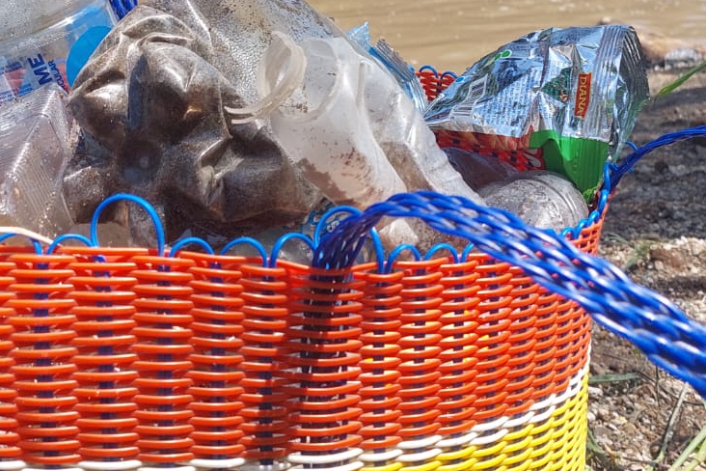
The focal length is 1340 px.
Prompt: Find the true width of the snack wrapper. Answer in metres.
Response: 0.115

